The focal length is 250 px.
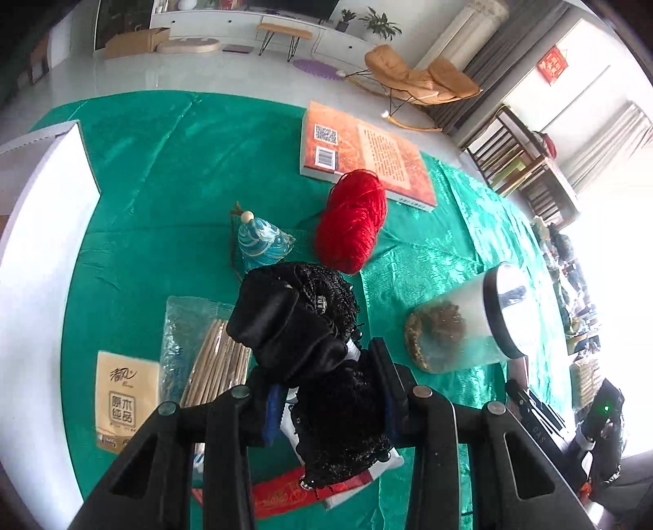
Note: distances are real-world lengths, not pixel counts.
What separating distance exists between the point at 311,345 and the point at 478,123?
2675 mm

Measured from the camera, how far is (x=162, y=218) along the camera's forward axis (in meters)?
0.199

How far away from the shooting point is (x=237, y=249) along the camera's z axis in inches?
8.61

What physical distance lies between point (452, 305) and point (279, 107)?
15.00 inches

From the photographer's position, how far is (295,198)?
0.267m

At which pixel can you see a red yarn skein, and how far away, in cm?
(353, 222), 21.4 cm

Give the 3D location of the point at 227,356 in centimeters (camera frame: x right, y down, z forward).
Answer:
(-7.4, 5.4, 16.5)

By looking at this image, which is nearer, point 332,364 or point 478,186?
point 332,364

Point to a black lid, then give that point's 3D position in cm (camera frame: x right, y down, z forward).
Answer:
(494, 312), at (12.6, 2.4, 16.2)

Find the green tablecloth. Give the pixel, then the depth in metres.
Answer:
(163,171), 0.216 metres

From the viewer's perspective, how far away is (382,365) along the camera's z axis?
9.3 cm

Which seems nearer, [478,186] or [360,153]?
[360,153]

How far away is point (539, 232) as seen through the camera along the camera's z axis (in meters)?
0.713

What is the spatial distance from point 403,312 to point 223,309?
0.180 meters

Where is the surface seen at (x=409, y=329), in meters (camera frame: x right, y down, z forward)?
(0.082, 0.050, 0.251)

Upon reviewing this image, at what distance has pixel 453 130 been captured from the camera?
2.024 metres

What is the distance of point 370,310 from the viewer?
24.7 centimetres

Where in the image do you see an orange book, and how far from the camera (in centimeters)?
[367, 151], 32.0 centimeters

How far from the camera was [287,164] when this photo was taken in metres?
0.284

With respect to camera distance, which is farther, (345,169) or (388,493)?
(345,169)

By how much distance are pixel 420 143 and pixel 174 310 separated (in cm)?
201.8

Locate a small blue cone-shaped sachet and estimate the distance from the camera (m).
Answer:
(261, 243), 0.195 m

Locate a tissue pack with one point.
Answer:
(127,400)
